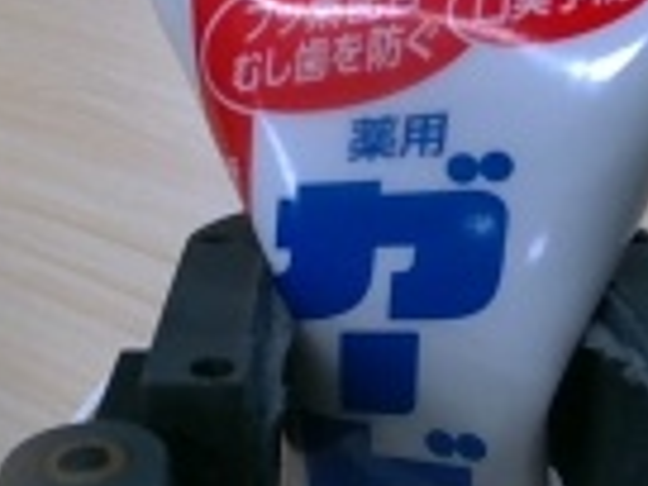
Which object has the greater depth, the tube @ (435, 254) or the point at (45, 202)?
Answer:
the point at (45, 202)
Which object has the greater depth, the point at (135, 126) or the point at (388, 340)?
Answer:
the point at (135, 126)
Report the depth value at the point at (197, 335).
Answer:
about 0.080 m
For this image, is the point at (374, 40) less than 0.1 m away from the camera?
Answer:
yes
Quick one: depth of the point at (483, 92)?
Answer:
about 0.081 m
